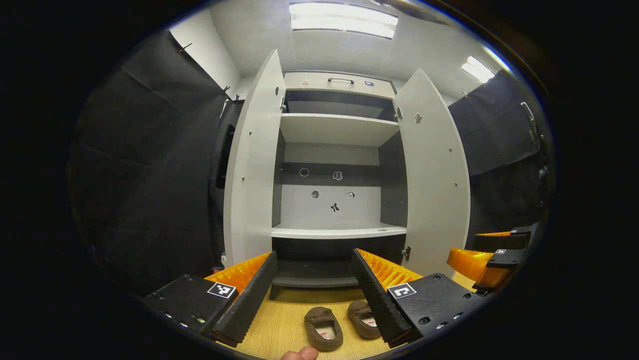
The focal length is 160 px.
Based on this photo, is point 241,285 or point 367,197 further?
point 367,197

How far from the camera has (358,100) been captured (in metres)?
0.598

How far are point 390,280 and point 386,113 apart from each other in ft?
2.407

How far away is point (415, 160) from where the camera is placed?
0.433 meters

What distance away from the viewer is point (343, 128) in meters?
0.597

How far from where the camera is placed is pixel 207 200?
2.476ft

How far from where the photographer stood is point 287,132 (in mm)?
646

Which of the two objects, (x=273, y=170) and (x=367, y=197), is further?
(x=367, y=197)

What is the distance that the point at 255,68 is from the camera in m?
1.513

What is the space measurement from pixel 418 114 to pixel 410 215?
1.201ft

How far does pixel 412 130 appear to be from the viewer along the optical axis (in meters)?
0.433

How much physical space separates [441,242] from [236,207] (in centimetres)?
44.6

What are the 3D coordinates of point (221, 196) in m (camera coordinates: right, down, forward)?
(-0.595, 0.100, 0.861)

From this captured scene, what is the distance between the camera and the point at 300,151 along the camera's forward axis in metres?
0.728

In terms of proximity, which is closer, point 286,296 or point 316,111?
point 286,296

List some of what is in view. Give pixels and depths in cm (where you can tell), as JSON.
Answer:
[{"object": "tall white shoe cabinet", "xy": [335, 165], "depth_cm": 72.9}, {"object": "pale wooden tabletop", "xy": [284, 325]}]

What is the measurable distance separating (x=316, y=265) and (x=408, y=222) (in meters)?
0.386

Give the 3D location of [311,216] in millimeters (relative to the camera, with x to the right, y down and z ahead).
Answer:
(-27, 172, 705)
